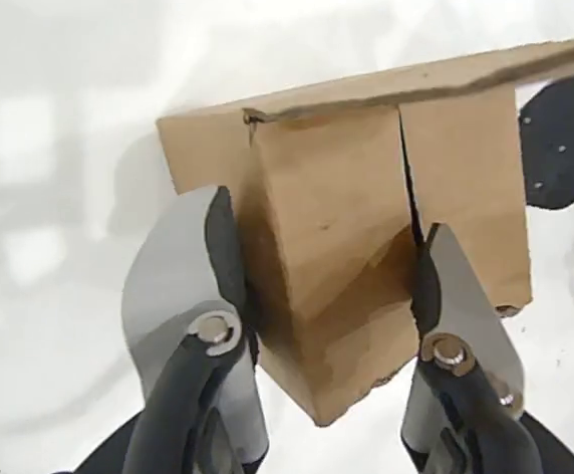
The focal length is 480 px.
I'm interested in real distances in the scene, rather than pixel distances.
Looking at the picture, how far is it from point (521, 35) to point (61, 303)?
0.790 ft

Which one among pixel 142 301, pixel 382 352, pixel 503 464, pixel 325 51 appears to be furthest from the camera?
pixel 325 51

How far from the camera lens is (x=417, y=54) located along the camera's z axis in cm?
20.8

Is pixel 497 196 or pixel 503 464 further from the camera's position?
pixel 497 196

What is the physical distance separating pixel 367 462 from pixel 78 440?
14.1cm

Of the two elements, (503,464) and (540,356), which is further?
(540,356)

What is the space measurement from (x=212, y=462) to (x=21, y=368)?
11.2 cm

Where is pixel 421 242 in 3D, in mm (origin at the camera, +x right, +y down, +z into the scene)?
(36, 1, 125)

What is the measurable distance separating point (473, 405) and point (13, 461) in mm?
161

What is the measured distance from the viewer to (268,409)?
0.209 m

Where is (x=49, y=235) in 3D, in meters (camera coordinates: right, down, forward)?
(-0.076, 0.000, 0.158)

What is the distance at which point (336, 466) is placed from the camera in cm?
23.4

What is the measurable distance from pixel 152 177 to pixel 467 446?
13.4 centimetres

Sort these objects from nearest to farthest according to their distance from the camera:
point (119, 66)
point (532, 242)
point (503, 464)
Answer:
point (503, 464), point (119, 66), point (532, 242)

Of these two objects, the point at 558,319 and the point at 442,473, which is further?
the point at 558,319

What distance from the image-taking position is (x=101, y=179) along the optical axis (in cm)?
16.2

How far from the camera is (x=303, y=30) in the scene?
18.3 centimetres

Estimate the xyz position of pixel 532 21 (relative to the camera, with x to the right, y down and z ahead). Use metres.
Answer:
(0.126, -0.111, 0.236)

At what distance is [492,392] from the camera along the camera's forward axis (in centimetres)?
7.8

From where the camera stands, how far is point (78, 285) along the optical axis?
0.542 ft

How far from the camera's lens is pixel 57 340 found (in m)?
0.166

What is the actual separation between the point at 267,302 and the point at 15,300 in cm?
8.9

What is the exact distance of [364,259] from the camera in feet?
0.391
